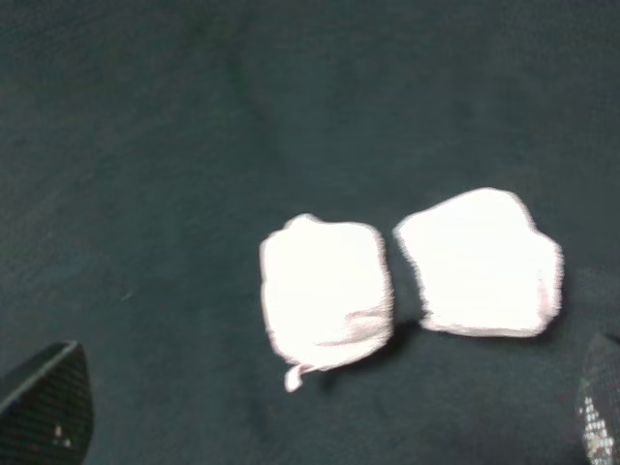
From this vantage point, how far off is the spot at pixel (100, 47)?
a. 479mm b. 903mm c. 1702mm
a
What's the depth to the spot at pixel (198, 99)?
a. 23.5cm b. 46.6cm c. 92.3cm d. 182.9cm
b
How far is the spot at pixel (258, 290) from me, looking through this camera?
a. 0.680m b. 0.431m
b
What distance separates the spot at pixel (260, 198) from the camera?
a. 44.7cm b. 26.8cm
a
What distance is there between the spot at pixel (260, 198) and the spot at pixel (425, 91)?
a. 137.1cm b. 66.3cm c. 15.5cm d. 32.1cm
c
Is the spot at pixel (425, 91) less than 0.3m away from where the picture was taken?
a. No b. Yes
a
